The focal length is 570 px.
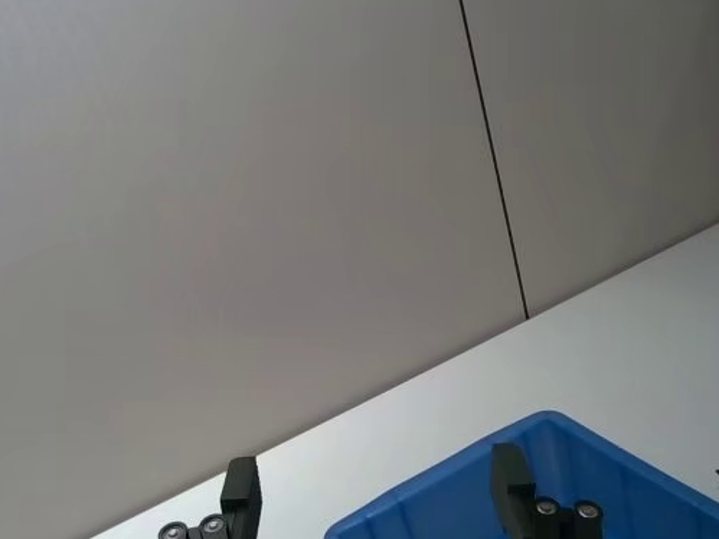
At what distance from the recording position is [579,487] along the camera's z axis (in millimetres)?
373

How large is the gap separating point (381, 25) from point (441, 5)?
0.071m

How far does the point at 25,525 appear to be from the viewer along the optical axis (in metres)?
0.483

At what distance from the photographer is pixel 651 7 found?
0.675 meters

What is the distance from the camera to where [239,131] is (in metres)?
0.512

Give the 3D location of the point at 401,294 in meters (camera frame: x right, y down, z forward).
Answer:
(0.044, 0.027, 0.609)

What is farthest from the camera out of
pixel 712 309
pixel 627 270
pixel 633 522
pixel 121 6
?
pixel 627 270

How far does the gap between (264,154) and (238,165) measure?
26 millimetres

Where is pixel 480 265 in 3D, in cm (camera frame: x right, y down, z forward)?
(13.6, -0.4, 64.5)

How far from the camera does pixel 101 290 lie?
48.1 centimetres

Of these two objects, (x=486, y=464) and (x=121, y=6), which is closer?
(x=486, y=464)

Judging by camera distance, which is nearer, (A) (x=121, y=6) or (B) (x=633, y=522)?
(B) (x=633, y=522)

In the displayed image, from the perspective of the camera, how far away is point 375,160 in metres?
0.571

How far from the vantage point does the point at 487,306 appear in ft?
2.160

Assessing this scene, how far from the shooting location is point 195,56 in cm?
48.7

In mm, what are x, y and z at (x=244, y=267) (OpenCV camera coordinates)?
(-108, -2, 532)

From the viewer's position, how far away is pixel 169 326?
1.671ft

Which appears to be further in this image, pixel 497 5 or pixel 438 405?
pixel 497 5

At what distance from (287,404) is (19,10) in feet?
1.350

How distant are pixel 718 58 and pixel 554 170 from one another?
284mm

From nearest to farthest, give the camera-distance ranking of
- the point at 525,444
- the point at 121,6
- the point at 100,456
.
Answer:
the point at 525,444
the point at 121,6
the point at 100,456

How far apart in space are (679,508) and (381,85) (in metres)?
0.430

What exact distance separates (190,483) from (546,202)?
19.36 inches
